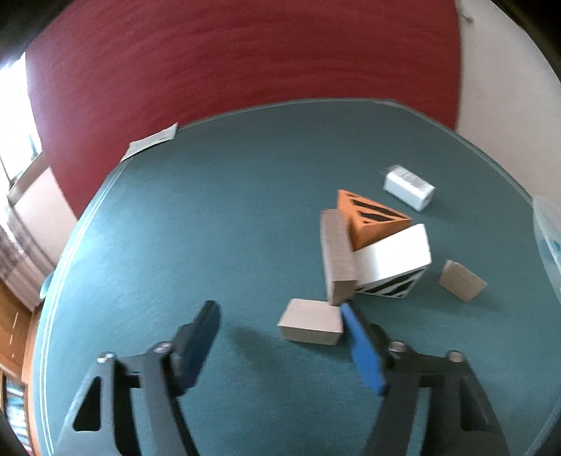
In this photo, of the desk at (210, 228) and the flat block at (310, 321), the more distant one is the desk.
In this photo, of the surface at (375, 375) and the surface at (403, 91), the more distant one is the surface at (403, 91).
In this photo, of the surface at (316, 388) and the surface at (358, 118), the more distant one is the surface at (358, 118).
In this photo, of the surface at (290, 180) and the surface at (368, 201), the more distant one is the surface at (290, 180).
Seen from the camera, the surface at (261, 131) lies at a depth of thirty-three centimetres.
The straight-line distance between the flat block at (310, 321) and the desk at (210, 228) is twelve centimetres.
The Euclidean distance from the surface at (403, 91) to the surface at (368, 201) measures seventy-six centimetres.
